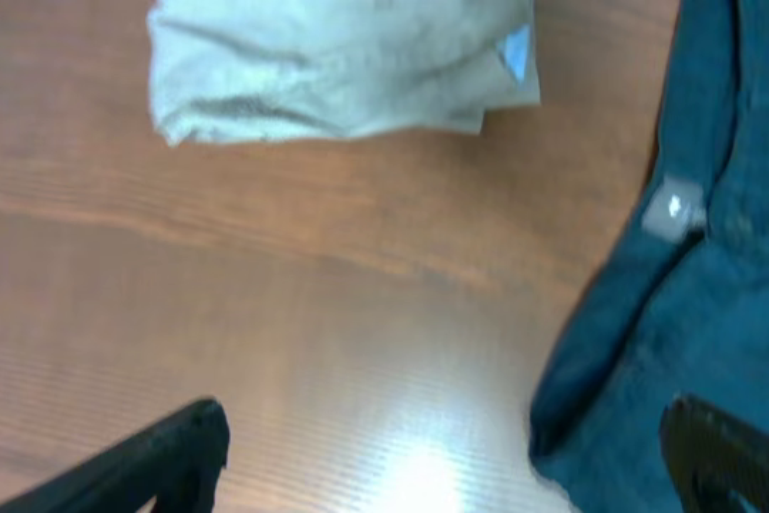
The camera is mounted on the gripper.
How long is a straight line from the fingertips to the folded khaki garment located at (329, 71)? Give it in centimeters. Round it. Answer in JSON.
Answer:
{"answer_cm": 30}
